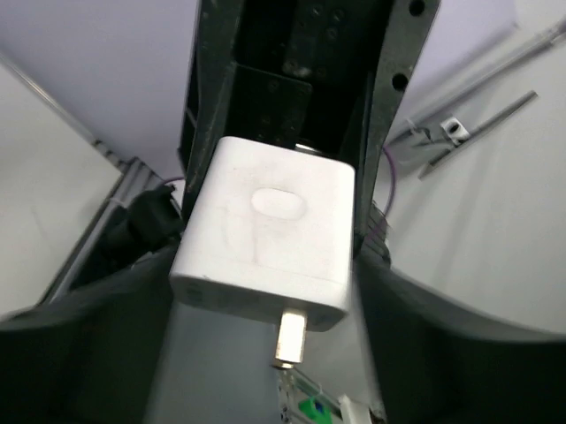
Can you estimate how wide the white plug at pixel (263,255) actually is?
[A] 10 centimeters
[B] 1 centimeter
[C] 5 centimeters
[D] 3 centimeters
C
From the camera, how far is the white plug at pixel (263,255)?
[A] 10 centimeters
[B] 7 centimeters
A
